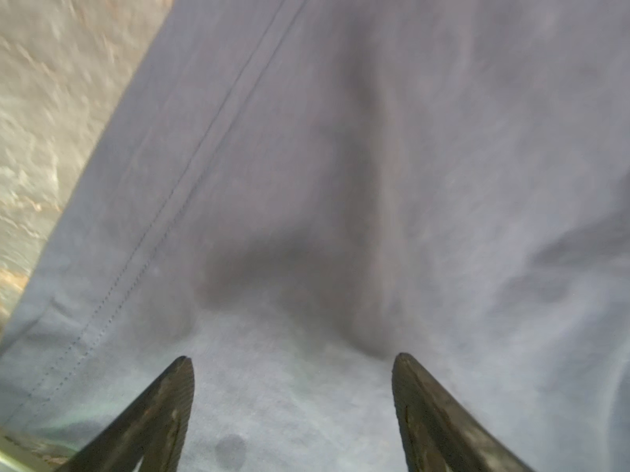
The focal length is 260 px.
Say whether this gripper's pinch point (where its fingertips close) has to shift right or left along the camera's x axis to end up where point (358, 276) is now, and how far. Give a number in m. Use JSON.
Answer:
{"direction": "right", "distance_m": 0.028}

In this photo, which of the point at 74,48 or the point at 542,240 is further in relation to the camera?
the point at 542,240

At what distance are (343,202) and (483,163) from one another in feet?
0.20

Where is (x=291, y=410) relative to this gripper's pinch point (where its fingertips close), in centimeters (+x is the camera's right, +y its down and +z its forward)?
(-0.3, 3.1, 3.6)

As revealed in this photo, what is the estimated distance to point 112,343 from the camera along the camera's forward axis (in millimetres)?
112

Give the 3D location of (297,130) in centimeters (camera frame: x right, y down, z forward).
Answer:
(-0.8, -4.1, 10.7)

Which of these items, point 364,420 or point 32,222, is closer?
point 32,222

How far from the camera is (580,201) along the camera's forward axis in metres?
0.13

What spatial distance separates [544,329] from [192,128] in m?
0.18

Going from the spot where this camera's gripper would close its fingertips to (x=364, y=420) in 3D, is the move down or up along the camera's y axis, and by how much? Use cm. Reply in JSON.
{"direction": "down", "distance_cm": 3.8}

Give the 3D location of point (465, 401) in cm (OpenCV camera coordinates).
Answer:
(7.3, 7.6, 13.9)

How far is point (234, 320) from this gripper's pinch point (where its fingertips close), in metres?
0.04

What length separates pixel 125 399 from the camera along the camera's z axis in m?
0.12

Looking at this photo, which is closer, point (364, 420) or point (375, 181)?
point (375, 181)

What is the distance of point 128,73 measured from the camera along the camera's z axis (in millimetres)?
95

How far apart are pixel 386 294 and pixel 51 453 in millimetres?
172

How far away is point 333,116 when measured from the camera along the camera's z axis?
0.355ft

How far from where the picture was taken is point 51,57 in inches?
3.57

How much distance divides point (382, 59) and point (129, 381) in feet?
0.56

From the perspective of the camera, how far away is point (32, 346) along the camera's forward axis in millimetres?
107

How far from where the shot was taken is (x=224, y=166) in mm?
106

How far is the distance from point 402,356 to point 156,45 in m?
0.14

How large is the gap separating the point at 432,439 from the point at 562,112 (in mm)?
132

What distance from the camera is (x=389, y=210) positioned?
0.12m

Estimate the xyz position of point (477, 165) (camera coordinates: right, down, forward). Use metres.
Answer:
(0.069, -0.029, 0.119)
